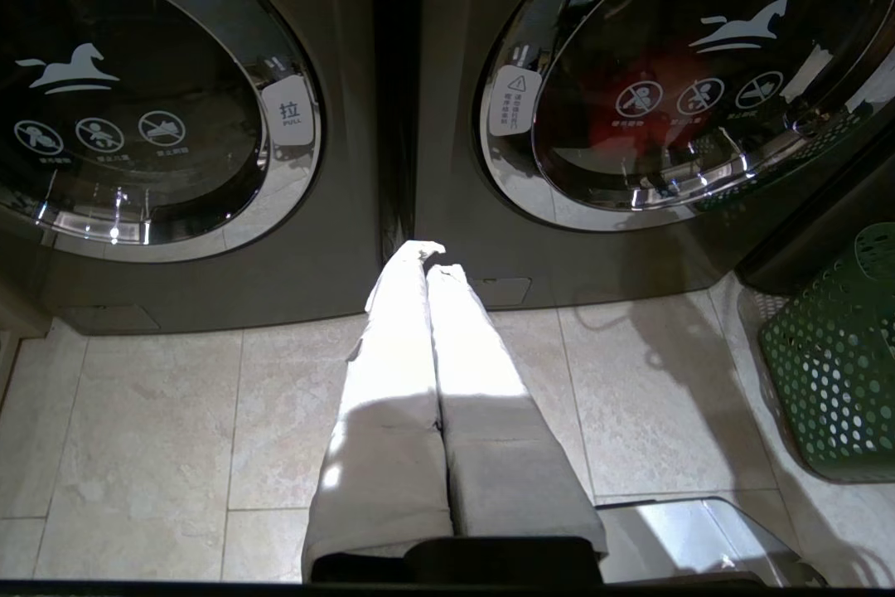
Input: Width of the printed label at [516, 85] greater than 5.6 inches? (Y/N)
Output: N.
